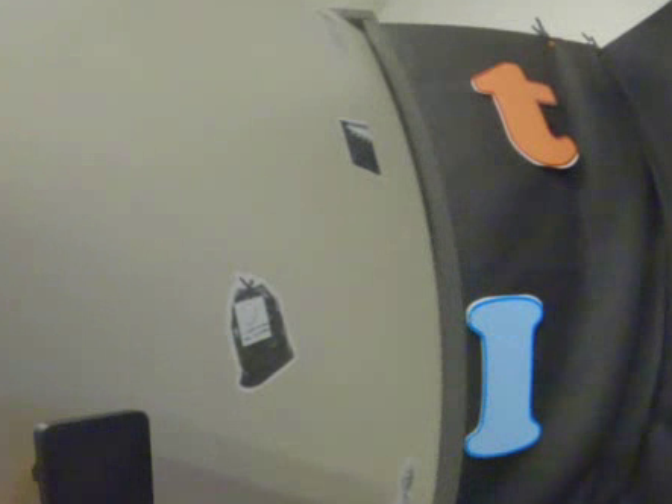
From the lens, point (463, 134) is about 0.925 m away.
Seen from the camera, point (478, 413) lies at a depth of 0.848 m.
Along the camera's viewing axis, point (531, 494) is 0.842 m out.
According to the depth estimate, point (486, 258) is 0.888 m from the camera.
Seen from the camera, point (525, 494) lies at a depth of 0.841 m.
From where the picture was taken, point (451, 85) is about 0.943 m away.
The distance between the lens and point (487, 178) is 0.914 m.
